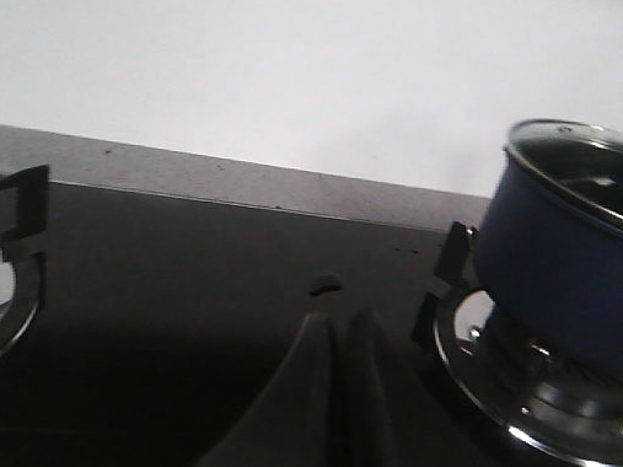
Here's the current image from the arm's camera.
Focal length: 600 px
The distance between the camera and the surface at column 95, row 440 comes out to 30.8 cm.
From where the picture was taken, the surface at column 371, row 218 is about 55.2 cm away.
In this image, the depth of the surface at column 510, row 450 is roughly 35.0 cm.
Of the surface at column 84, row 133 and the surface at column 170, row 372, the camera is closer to the surface at column 170, row 372.
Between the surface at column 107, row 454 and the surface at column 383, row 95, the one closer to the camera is the surface at column 107, row 454.
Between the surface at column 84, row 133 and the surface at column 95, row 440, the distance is 33.8 cm.
